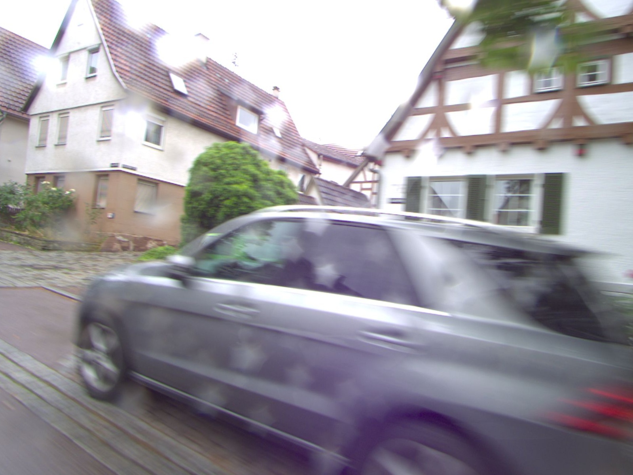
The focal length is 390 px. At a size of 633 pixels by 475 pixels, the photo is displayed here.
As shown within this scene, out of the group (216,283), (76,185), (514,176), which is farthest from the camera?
(76,185)

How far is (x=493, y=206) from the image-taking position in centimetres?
898

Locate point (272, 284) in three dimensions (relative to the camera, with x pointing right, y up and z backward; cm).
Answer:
(-28, -29, -259)

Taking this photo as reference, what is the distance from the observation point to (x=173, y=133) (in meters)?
17.2

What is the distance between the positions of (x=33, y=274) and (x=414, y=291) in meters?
10.3

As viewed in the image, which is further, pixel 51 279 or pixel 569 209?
pixel 51 279

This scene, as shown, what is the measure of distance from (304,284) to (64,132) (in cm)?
1946

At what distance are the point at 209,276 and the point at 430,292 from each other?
174 cm

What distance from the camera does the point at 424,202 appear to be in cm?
973

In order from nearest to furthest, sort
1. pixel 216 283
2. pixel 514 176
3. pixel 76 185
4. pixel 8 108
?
pixel 216 283, pixel 514 176, pixel 76 185, pixel 8 108

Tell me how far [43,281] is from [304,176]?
18.3 metres

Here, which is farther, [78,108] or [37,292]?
[78,108]

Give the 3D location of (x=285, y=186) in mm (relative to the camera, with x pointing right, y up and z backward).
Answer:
(-1072, 1700, -13758)

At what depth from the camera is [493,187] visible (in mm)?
8918

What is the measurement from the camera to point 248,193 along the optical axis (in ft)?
38.1

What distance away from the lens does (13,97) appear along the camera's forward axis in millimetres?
21760

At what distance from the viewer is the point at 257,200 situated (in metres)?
11.9

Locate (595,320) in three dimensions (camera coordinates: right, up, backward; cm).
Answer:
(126, -36, -166)

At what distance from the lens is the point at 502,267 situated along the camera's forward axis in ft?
6.21

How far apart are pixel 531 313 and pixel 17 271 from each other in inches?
438

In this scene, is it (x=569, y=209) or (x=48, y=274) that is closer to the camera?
(x=569, y=209)

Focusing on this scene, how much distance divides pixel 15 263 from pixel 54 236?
4010 mm

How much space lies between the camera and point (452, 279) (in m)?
2.01
